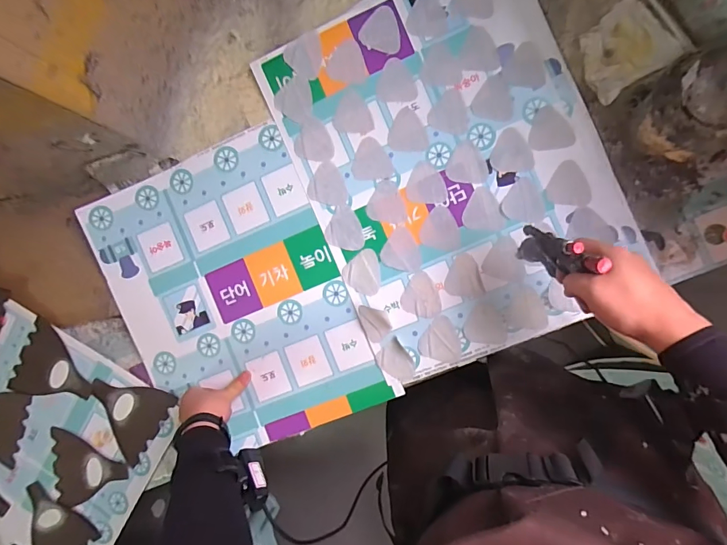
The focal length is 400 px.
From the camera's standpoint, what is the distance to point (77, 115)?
47.9 centimetres

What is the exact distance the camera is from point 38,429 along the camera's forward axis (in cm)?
72.5

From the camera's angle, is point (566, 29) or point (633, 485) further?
point (566, 29)

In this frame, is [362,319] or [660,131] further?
[362,319]

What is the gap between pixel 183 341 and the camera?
2.178 ft

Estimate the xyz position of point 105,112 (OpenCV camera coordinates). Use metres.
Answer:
(-0.319, -0.198, 0.496)

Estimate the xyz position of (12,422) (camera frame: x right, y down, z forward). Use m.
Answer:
(-0.648, 0.278, 0.741)

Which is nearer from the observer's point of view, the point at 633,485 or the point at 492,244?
the point at 633,485

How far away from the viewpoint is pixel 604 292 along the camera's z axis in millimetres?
369

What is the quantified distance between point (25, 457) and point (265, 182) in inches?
26.51

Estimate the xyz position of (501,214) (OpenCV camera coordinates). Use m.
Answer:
(0.194, -0.082, 0.566)

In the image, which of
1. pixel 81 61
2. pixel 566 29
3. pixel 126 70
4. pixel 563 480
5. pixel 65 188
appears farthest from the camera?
pixel 65 188

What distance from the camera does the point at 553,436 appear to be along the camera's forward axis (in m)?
0.414

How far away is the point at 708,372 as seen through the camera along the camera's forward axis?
317 millimetres

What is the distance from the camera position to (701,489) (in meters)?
0.394

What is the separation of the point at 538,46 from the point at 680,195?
0.276 m

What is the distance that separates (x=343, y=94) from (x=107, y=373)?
0.606m

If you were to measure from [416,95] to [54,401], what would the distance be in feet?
2.656

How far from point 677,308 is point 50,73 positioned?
2.093 ft

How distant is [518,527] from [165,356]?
23.52 inches

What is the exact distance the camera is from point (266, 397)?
2.101ft

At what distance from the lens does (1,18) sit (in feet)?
1.242

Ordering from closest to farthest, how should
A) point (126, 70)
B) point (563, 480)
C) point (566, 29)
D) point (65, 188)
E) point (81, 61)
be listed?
point (563, 480) < point (81, 61) < point (126, 70) < point (566, 29) < point (65, 188)
